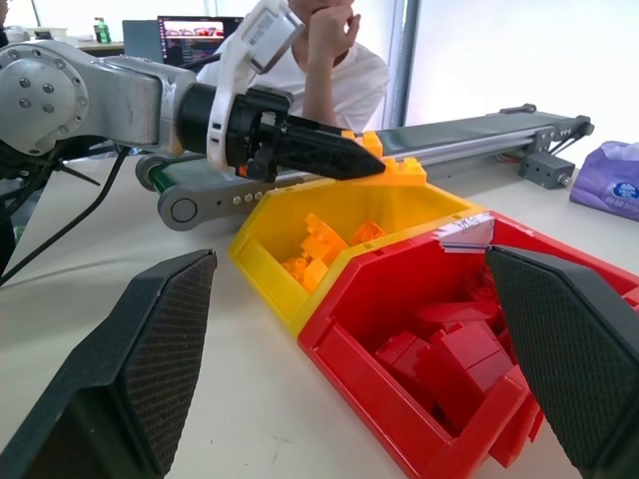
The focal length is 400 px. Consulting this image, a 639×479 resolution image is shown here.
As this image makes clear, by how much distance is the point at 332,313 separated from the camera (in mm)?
236

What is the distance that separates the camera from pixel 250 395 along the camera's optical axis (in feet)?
0.781

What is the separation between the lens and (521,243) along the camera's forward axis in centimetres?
28.0

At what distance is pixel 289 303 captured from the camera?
26.9 cm

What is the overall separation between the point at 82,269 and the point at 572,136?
0.726 meters

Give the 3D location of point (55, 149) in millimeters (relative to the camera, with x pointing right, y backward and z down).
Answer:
(-182, -271, -62)

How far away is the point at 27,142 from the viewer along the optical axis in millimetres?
259

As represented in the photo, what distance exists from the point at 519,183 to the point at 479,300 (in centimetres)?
38.1

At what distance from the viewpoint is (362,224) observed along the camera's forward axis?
385 millimetres

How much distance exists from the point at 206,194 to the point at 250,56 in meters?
0.126

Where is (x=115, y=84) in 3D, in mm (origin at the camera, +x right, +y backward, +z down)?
(-134, -260, -103)

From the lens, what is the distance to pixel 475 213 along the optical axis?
0.300 metres

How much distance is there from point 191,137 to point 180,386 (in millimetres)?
246

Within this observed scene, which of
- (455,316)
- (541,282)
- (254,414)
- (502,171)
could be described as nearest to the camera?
(541,282)

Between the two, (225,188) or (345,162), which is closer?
(345,162)

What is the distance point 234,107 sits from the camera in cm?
27.0

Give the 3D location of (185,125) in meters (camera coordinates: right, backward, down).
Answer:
(-0.095, -0.283, -0.082)

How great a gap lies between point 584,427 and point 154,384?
7.3 centimetres

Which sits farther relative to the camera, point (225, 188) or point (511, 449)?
point (225, 188)

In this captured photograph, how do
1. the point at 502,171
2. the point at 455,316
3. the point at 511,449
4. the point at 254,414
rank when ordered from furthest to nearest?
the point at 502,171
the point at 455,316
the point at 254,414
the point at 511,449

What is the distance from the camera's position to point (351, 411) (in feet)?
0.761

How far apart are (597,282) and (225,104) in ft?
0.796

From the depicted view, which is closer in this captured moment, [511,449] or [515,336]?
[515,336]
